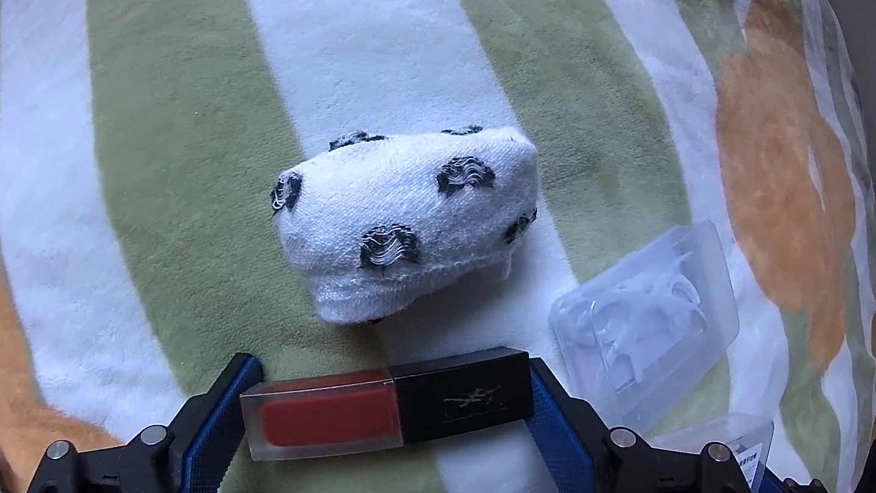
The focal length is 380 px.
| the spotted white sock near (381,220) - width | 4.0 centimeters |
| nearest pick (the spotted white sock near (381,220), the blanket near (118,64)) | the spotted white sock |
